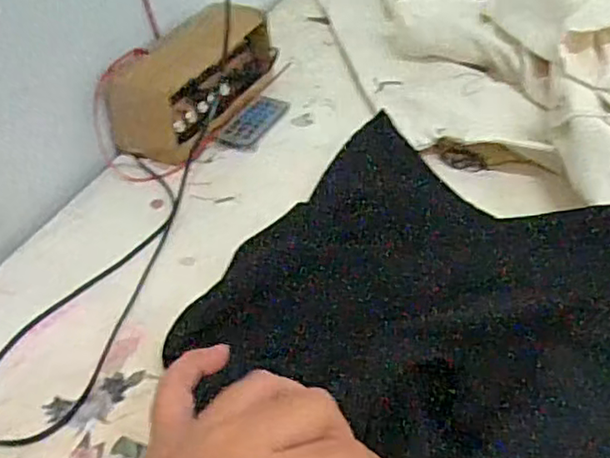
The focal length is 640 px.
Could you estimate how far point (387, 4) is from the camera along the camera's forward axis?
2.399 ft

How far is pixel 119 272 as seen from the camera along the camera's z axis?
1.586 ft

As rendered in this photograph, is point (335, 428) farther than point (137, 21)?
No

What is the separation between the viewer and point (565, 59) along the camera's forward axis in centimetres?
50.6

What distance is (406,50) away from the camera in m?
0.66

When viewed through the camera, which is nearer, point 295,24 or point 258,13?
point 258,13

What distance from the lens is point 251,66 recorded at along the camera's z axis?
0.65 meters

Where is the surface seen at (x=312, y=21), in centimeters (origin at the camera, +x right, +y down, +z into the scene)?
(1.0, -25.6, 79.4)

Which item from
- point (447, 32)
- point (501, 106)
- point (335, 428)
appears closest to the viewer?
point (335, 428)

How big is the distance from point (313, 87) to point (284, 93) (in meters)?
0.03

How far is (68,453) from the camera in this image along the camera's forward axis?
0.38 meters

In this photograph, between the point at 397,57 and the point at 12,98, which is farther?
the point at 397,57

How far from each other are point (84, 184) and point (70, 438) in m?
0.25

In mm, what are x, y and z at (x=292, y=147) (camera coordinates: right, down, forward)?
(-12, -76, 599)

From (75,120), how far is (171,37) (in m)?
0.14

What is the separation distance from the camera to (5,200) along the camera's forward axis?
497 millimetres

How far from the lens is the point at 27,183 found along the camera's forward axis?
51.1 centimetres

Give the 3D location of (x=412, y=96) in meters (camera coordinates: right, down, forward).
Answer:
(0.102, -0.126, 0.613)

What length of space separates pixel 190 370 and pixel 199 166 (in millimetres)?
323

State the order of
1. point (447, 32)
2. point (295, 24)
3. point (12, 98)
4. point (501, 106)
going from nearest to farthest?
point (12, 98) → point (501, 106) → point (447, 32) → point (295, 24)

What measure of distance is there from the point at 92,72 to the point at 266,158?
16.9cm

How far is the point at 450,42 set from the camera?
0.63m

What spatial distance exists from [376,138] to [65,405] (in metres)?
0.33
